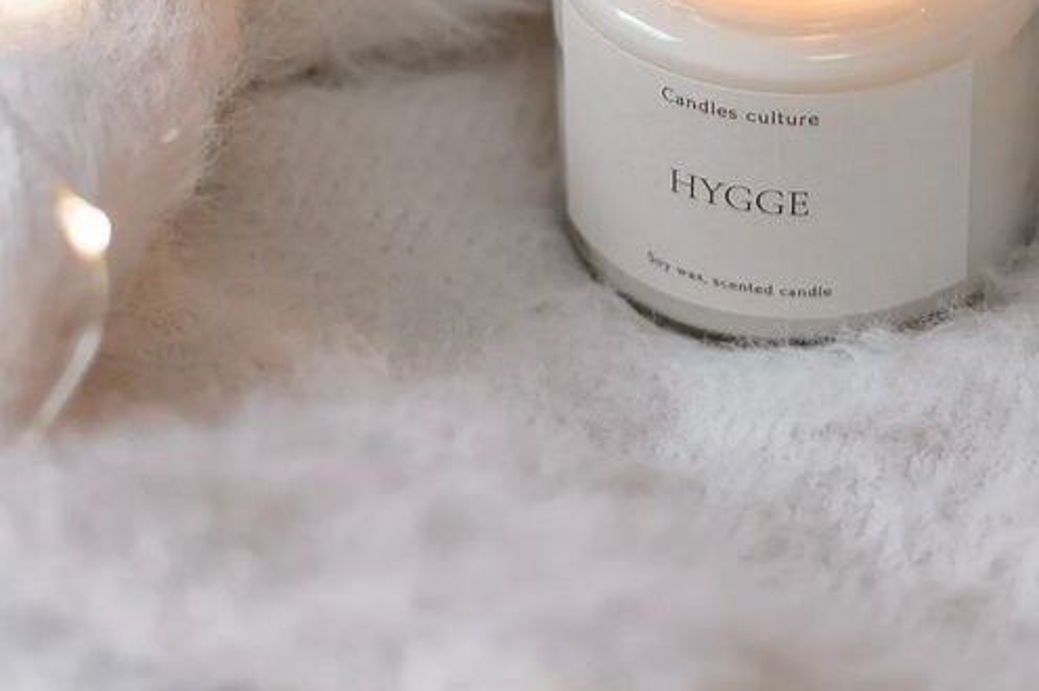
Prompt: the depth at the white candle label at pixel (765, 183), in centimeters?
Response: 56.8 cm

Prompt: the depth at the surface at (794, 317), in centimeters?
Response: 58.3 cm

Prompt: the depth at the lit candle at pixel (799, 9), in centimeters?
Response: 55.8 cm

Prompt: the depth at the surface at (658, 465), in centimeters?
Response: 56.7 cm

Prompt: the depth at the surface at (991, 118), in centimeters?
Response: 57.5 cm

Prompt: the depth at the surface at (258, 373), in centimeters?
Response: 56.7 cm

